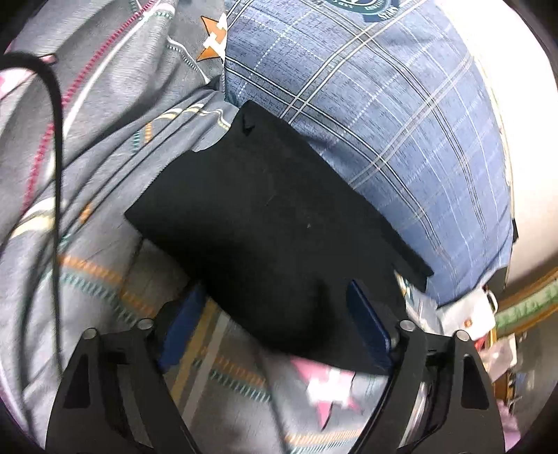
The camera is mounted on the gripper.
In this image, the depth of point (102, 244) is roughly 8.4 centimeters.
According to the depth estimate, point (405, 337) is 6.3 centimeters from the camera.
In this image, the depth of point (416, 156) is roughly 30.8 centimeters.
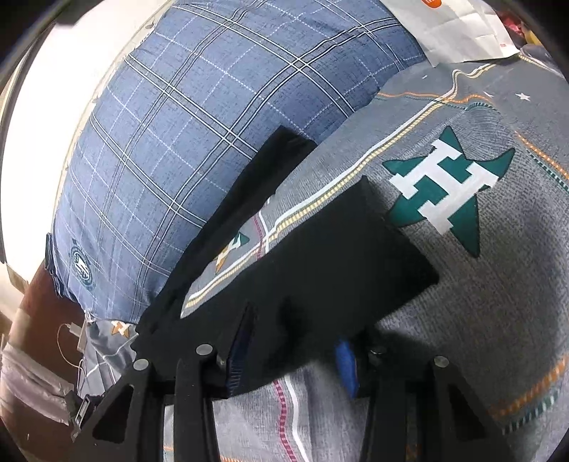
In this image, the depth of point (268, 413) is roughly 11.6 centimeters.
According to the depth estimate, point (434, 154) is 12.0 centimeters from the camera.
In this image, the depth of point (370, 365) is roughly 7.0 centimeters.
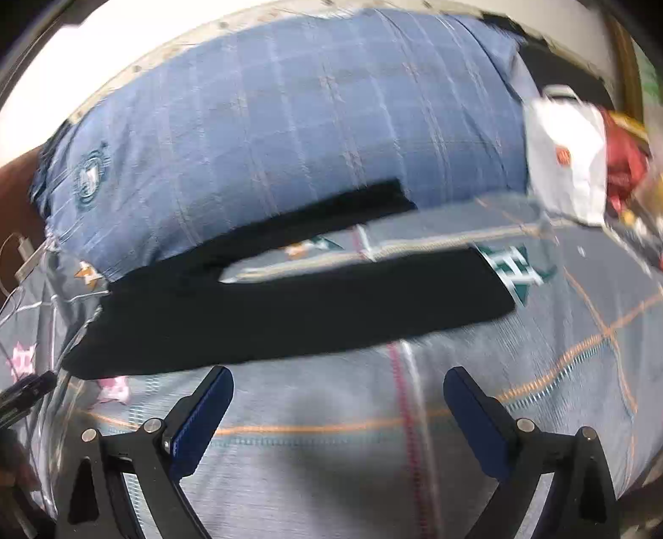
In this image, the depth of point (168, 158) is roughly 39.3 centimeters.
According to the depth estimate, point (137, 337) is 24.6 centimeters from the camera.
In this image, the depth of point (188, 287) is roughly 28.0 centimeters.
